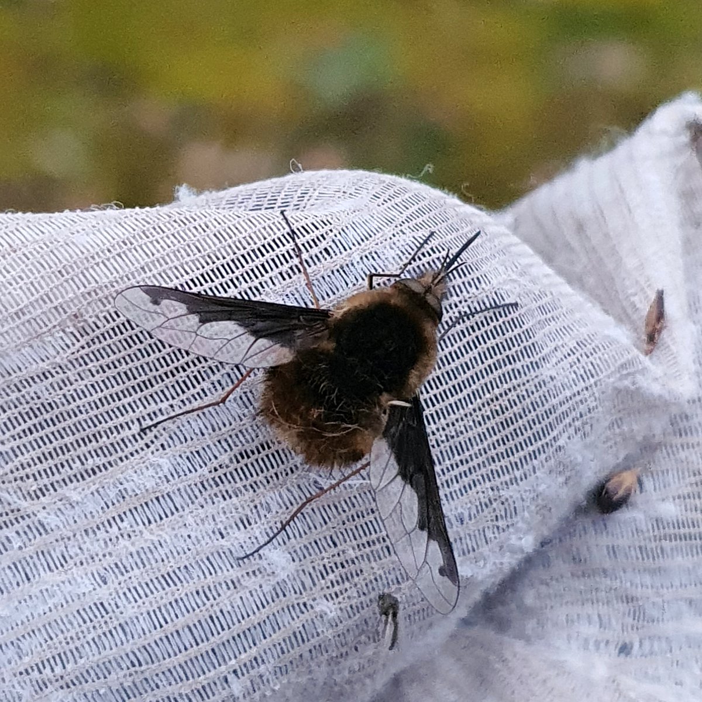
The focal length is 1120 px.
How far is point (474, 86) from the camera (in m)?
0.085
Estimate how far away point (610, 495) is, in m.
0.062
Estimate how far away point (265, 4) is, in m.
0.086
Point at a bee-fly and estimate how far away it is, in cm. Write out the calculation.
Location: (337, 389)
Endpoints: (141, 285), (458, 586)
Apparent span = √((458 - 141)² + (586 - 285)²) = 437 px
Actual span ≈ 2.1 cm
Depth = focal length · actual span / apparent span = 1120 · 2.1 / 437 = 5.4 cm
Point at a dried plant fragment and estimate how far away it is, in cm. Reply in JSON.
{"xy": [654, 322], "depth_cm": 6.4}
